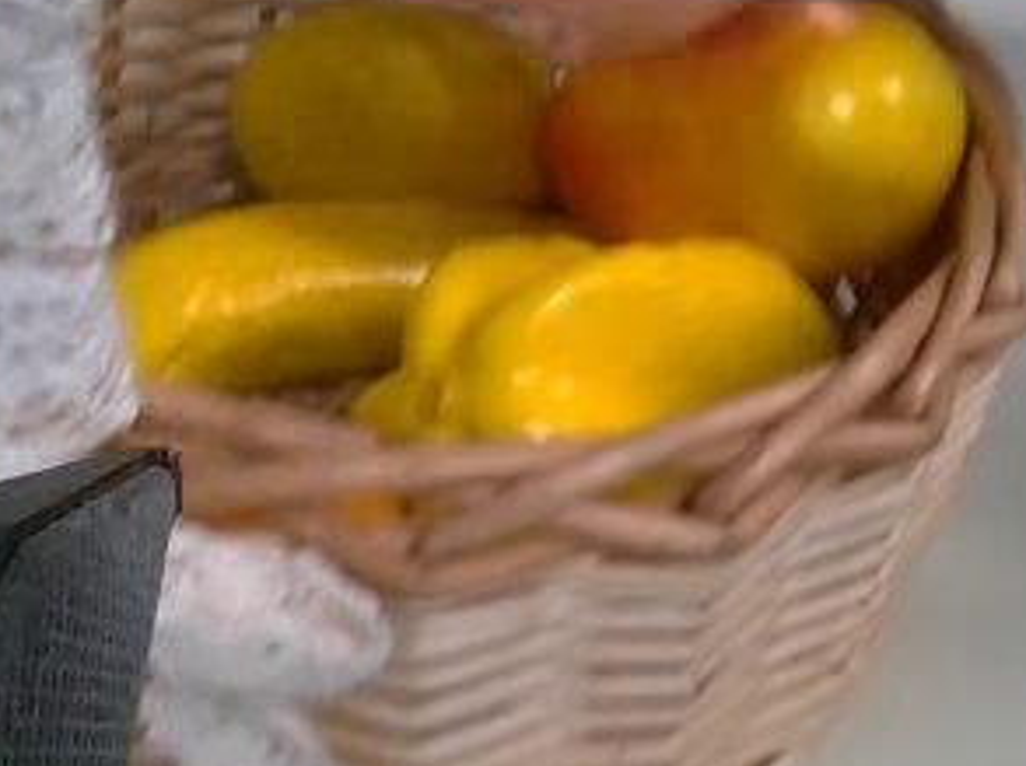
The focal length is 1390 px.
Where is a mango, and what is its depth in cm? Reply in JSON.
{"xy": [796, 138], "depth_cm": 20.7}
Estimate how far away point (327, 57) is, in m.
0.28
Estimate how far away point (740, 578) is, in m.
0.18
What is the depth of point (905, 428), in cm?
17.1
